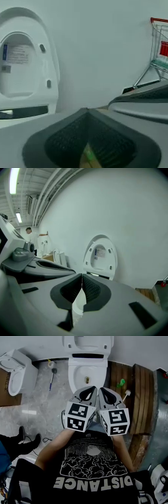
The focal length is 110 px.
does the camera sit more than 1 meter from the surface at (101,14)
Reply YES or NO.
NO
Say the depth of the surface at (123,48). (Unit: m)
0.963
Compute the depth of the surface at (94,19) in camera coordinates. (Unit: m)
0.711
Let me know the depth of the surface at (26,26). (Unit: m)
0.508
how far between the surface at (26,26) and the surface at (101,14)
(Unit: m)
0.525
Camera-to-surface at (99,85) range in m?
1.052
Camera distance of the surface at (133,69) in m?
1.180
